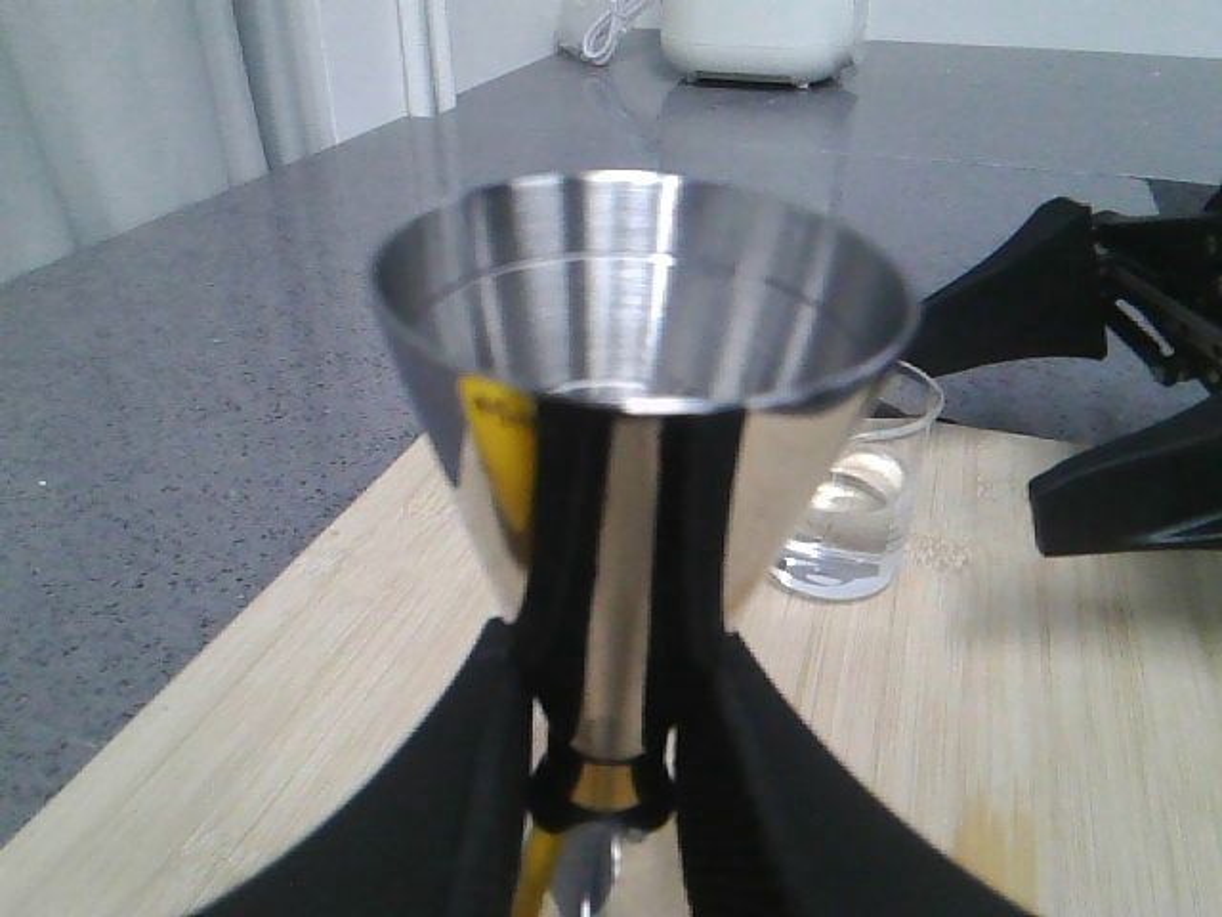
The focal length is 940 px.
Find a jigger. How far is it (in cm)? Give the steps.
Location: (642, 358)
Endpoints: (622, 829), (626, 172)
Size in the image = √((626 − 622)² + (829 − 172)²) = 657 px
Actual size ≈ 7.7 cm
Depth = focal length × actual size ÷ size in the image = 940 × 7.7 ÷ 657 = 11.0 cm
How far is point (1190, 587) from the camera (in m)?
0.285
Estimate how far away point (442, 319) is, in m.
0.094
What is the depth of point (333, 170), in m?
0.728
